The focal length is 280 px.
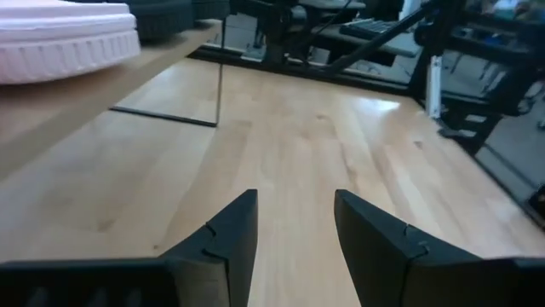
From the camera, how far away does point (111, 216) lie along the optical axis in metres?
0.237

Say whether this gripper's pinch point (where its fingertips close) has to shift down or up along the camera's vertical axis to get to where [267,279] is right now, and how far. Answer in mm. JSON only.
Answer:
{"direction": "down", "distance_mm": 77}

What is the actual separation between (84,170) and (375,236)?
11.75 inches

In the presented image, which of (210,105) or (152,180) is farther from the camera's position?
(210,105)

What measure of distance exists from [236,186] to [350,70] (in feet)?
1.733

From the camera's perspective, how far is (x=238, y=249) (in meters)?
0.068

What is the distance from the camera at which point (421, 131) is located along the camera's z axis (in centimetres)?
50.0

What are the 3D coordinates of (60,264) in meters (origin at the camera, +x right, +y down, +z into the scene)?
(-0.027, 0.014, 0.035)

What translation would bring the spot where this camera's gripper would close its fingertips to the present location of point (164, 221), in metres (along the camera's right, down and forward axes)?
(-0.108, 0.039, 0.134)

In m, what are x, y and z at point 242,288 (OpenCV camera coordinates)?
(-0.009, 0.037, 0.077)

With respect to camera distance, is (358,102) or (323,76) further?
(323,76)

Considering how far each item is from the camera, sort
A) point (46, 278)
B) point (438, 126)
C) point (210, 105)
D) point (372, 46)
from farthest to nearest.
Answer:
point (372, 46) > point (438, 126) > point (210, 105) > point (46, 278)

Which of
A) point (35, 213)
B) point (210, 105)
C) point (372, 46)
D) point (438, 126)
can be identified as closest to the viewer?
point (35, 213)

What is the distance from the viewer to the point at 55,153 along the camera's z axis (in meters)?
0.290

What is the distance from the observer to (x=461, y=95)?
0.603 meters

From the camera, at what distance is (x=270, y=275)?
21.7 centimetres

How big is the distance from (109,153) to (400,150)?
39.9 centimetres

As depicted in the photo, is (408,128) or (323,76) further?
(323,76)

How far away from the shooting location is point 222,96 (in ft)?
1.594

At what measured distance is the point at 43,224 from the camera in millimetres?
218

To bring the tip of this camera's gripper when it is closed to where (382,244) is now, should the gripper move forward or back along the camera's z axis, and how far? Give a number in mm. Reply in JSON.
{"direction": "back", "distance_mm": 40}

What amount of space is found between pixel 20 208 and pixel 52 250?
0.058m

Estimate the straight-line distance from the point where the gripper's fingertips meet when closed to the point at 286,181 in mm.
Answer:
210

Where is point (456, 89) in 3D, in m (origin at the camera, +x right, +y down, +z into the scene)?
(0.406, -0.149, 0.609)

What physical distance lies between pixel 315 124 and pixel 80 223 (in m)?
0.340

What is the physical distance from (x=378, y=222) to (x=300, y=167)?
27.0cm

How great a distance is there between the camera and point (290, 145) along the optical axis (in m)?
0.387
